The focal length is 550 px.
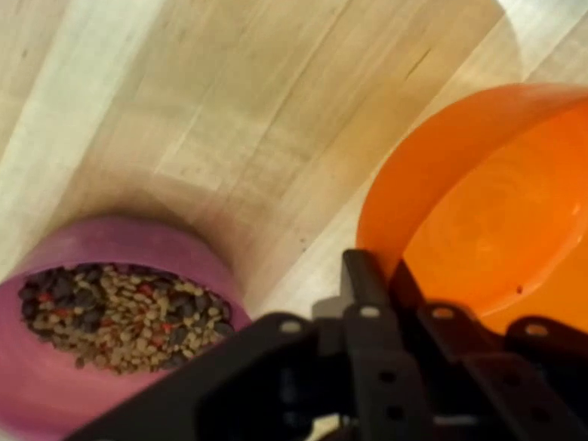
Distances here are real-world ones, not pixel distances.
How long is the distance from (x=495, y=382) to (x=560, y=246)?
0.137 m

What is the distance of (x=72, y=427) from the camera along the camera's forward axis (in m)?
0.252

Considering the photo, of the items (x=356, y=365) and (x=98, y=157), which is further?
(x=98, y=157)

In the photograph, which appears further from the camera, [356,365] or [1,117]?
[1,117]

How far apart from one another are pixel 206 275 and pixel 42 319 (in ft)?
0.318

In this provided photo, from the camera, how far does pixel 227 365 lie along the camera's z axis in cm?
10.4

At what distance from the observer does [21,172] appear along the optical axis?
0.721ft

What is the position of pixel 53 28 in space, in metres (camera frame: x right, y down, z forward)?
(-0.084, -0.067, 0.191)

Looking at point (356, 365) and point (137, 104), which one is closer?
point (356, 365)

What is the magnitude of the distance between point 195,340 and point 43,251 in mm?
95

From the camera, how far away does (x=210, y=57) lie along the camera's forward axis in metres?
0.203

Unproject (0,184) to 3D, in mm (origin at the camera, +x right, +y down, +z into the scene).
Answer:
(-119, -15, 221)

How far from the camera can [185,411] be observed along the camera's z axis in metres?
0.091

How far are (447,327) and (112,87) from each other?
0.150 meters

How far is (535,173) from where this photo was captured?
0.201 m

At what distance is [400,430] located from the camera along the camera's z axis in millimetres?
82

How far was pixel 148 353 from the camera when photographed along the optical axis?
274mm

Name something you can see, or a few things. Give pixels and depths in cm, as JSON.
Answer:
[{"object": "orange bowl", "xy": [517, 206], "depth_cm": 20.8}, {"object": "purple bowl", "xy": [34, 380], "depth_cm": 24.6}]
